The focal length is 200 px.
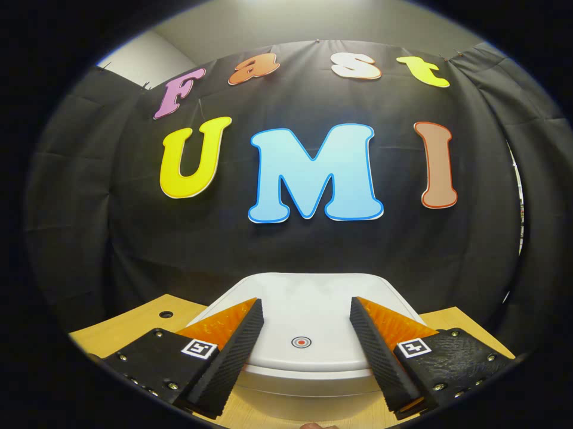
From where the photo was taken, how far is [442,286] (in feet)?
1.40

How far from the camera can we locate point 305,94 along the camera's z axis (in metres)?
0.49

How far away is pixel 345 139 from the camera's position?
44.8cm

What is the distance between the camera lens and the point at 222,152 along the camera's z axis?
53.6 centimetres

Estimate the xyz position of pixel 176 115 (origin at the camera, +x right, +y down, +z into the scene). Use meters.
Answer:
(-0.477, -0.472, 0.599)

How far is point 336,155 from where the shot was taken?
45.1cm

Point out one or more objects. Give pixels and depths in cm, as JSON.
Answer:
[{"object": "white garbage bin", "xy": [305, 322], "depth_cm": 13.4}]

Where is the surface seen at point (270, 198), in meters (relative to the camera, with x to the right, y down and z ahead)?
(-0.041, -0.046, 0.490)

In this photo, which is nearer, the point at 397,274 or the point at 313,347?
the point at 313,347

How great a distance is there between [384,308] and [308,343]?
6.0 centimetres

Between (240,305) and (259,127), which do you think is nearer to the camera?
(240,305)

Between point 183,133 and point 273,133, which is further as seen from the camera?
point 183,133

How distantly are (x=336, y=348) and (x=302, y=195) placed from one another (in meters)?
0.41

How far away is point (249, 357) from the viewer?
85 mm

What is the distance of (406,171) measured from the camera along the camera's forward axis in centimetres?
42.5

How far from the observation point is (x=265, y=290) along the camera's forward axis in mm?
206

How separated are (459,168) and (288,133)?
542mm

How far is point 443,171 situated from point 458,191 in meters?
0.09
